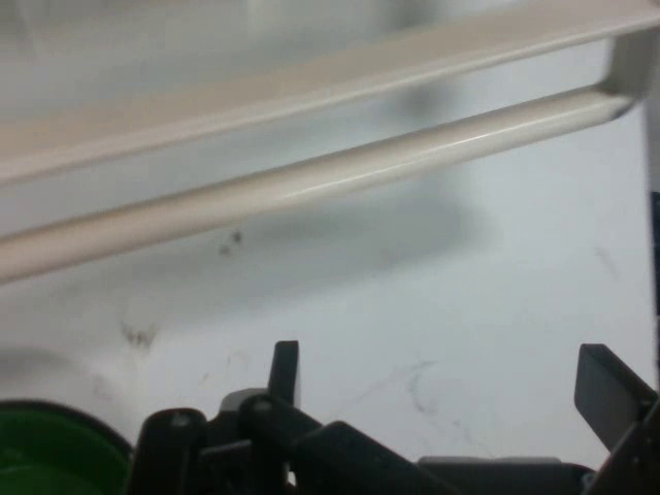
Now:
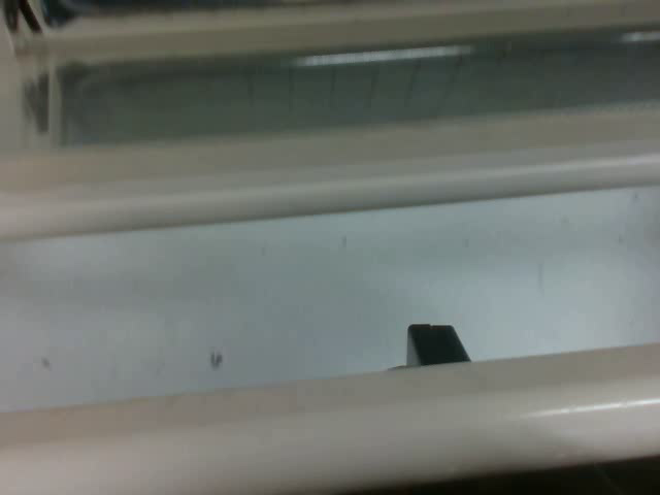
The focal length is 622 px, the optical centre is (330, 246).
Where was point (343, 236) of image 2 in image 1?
[139, 57]
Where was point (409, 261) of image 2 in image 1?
[192, 70]
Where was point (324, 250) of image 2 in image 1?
[126, 70]
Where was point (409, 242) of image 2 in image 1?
[190, 56]
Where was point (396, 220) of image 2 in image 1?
[178, 40]
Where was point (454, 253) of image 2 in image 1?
[224, 59]
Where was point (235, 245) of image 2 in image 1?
[56, 75]
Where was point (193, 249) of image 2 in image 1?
[23, 82]
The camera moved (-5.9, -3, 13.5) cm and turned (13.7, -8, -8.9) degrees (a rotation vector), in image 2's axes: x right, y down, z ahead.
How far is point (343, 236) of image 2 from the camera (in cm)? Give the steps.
Same point in image 1: (139, 57)
Lens distortion: small
Without the rotation = (139, 57) rotated by (-13.7, 8, 8.9) degrees = (255, 195)
Shift in x = 255 - 343 = -88 px
Pixels from centre = 255 - 330 = -75 px
Depth = (focal length · move right - pixels from centre · move ahead) / shift = (622 · (-5.9) - (-75) · 13.5) / (-88) = (-3669.8 - (-1012.5)) / (-88) = -2657.3 / (-88) = 30.2 cm
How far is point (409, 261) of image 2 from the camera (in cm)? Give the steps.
Same point in image 1: (192, 70)
Lens distortion: small
Without the rotation = (192, 70) rotated by (-13.7, 8, 8.9) degrees = (300, 213)
Shift in x = 300 - 409 = -109 px
Pixels from centre = 300 - 330 = -30 px
Depth = (focal length · move right - pixels from centre · move ahead) / shift = (622 · (-5.9) - (-30) · 13.5) / (-109) = (-3669.8 - (-405)) / (-109) = -3264.8 / (-109) = 30.0 cm
